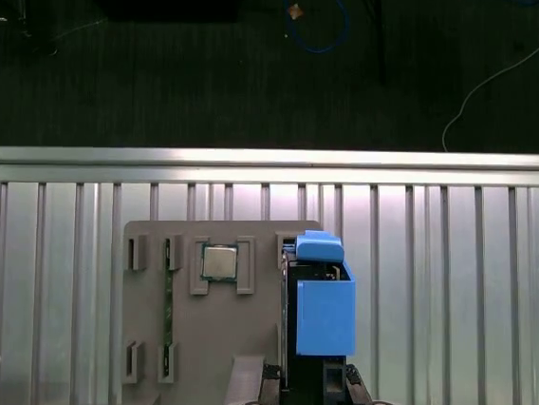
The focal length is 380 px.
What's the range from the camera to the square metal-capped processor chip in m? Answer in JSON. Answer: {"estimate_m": 0.379}
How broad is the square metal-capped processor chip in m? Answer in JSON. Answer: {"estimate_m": 0.034}
